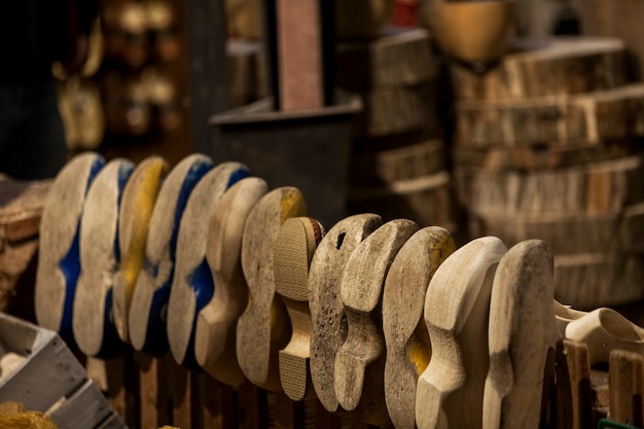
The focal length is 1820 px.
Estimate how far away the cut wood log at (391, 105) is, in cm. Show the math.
Endpoints: (357, 121), (438, 111)
Real span ~ 20.8 cm
Span in pixels = sqrt((438 - 357)**2 + (121 - 111)**2) = 82 px
Distance = focal length * real span / span in pixels = 1820 * 20.8 / 82 = 461.7 cm
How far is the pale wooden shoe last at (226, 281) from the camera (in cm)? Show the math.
Endpoints: (245, 177), (222, 382)
Real span ~ 27.9 cm
Span in pixels = sqrt((245 - 222)**2 + (382 - 177)**2) = 206 px
Distance = focal length * real span / span in pixels = 1820 * 27.9 / 206 = 246.5 cm
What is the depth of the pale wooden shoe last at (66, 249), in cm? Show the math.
Endpoints: (79, 154), (51, 330)
Real span ~ 26.7 cm
Span in pixels = sqrt((79 - 51)**2 + (330 - 154)**2) = 178 px
Distance = focal length * real span / span in pixels = 1820 * 26.7 / 178 = 273.0 cm
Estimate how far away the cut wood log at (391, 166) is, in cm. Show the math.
Endpoints: (350, 173), (443, 155)
Real span ~ 24.5 cm
Span in pixels = sqrt((443 - 350)**2 + (173 - 155)**2) = 95 px
Distance = focal length * real span / span in pixels = 1820 * 24.5 / 95 = 469.4 cm
